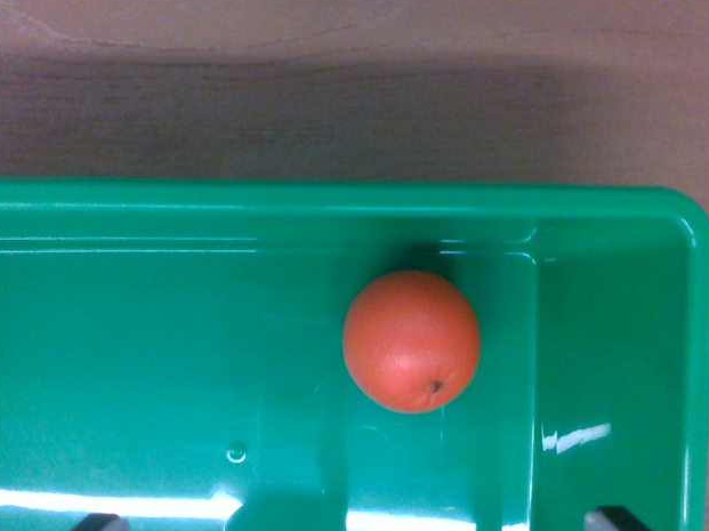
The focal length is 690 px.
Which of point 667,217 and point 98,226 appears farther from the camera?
point 98,226

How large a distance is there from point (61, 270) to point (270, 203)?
6.84 inches

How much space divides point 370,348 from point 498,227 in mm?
91

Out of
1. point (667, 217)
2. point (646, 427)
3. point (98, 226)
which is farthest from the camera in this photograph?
point (98, 226)

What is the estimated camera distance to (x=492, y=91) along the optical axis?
393mm

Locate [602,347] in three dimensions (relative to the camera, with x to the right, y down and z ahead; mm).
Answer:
(120, 40, 338)

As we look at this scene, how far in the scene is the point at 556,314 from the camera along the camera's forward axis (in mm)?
381

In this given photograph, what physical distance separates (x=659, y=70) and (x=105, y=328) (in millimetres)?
341

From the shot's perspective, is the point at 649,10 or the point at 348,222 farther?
the point at 649,10

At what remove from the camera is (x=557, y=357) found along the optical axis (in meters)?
0.38

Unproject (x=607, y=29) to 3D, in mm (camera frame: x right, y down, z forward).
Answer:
(141, -132, 393)

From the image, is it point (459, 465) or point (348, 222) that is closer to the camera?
point (348, 222)

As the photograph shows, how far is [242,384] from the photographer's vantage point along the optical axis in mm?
393

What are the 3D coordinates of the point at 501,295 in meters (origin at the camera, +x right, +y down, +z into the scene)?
(0.084, 0.017, 0.399)

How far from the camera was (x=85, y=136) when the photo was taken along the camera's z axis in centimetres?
38.2

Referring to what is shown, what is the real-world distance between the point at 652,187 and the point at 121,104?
0.889ft

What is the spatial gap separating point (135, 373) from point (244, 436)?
70 millimetres

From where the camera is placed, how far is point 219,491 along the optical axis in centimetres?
39.7

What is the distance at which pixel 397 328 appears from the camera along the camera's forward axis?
33.2 cm

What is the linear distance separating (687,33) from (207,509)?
382 mm

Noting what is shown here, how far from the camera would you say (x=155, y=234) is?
1.214 ft

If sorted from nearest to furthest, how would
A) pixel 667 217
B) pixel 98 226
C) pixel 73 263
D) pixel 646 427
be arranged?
pixel 667 217, pixel 646 427, pixel 98 226, pixel 73 263

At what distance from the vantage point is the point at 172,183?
0.26 meters
